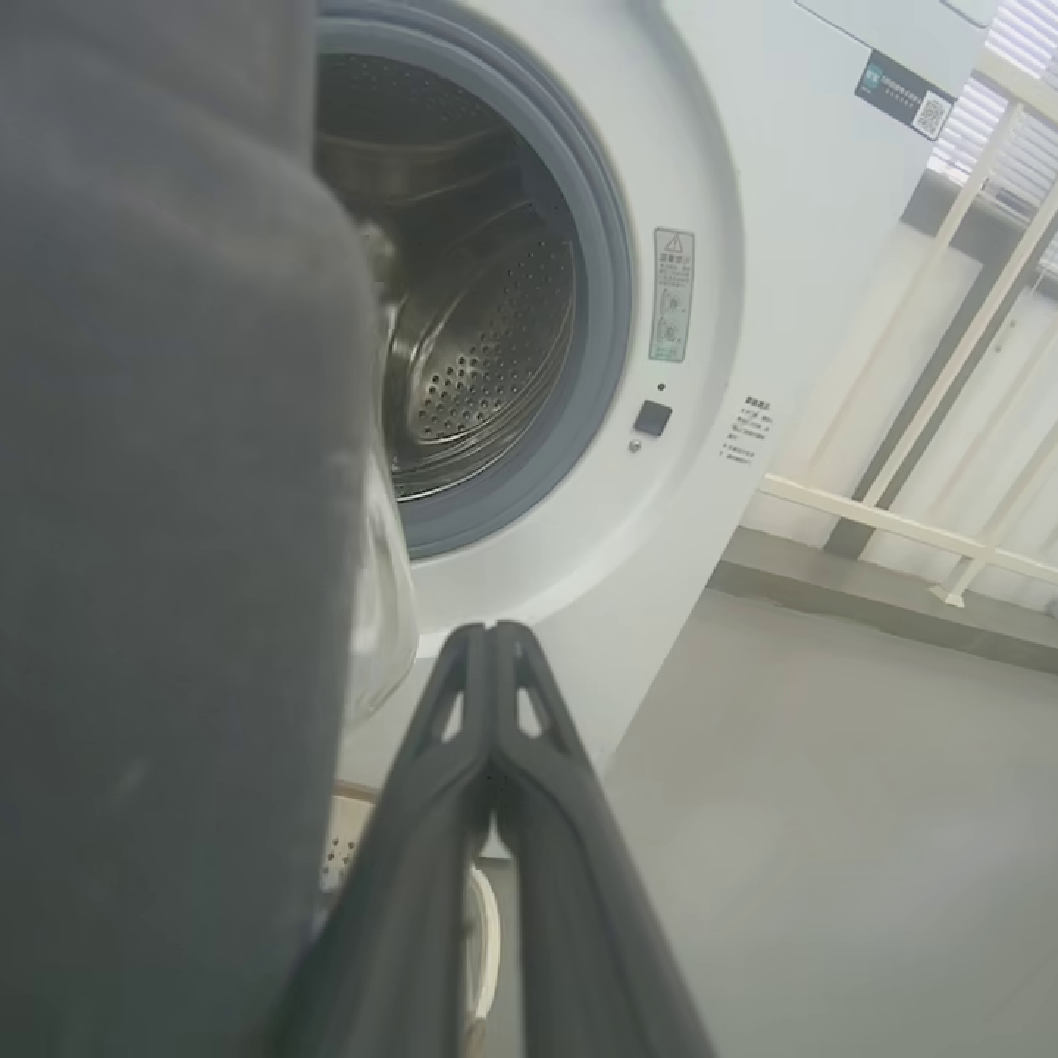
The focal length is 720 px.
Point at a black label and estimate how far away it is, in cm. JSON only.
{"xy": [905, 96], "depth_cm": 36.9}
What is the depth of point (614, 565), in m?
0.52
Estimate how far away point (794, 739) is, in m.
0.92
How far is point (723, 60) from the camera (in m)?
0.37
